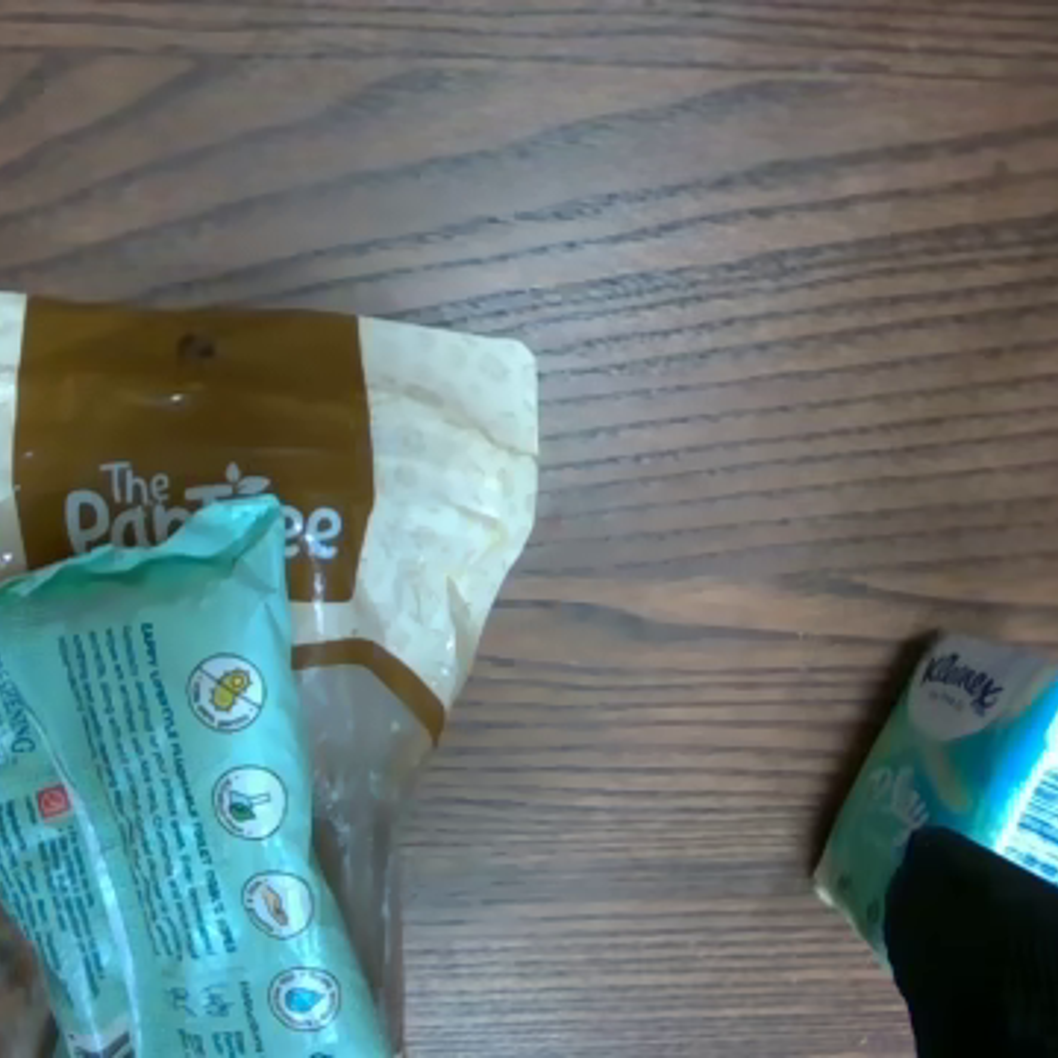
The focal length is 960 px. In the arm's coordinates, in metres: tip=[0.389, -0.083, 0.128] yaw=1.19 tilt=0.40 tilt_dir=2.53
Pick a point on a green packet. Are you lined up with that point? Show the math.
Green packet: pixel (98, 689)
Where the gripper would land: (371, 660)
Error right in the picture: about -0.047 m
Error up in the picture: about 0.003 m
Picture right, in the arm's axes = (cos(yaw), sin(yaw)) = (cos(1.19), sin(1.19)) = (0.372, 0.928)
Picture up, in the arm's axes = (-sin(yaw), cos(yaw)) = (-0.928, 0.372)
Move = error right * picture right + error up * picture up = -0.047 * (0.372, 0.928) + 0.003 * (-0.928, 0.372) = (-0.020, -0.043) m
Target = tip + move = (0.389, -0.083) + (-0.020, -0.043) = (0.369, -0.126) m
Length of the move = sqrt((-0.020)^2 + (-0.043)^2) = 0.047 m
Lined up (within 0.02 m)? 0.047 >= 0.02, so no
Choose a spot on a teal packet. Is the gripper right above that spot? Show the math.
Teal packet: pixel (1018, 750)
Where the gripper would land: (371, 660)
Error right in the picture: about 0.132 m
Error up in the picture: about -0.017 m
Picture right, in the arm's axes = (cos(yaw), sin(yaw)) = (cos(1.19), sin(1.19)) = (0.372, 0.928)
Picture up, in the arm's axes = (-sin(yaw), cos(yaw)) = (-0.928, 0.372)
Move = error right * picture right + error up * picture up = 0.132 * (0.372, 0.928) + (-0.017) * (-0.928, 0.372) = (0.065, 0.116) m
Target = tip + move = (0.389, -0.083) + (0.065, 0.116) = (0.454, 0.033) m
Length of the move = sqrt(0.065^2 + 0.116^2) = 0.133 m
Lined up (within 0.02 m)? 0.133 >= 0.02, so no
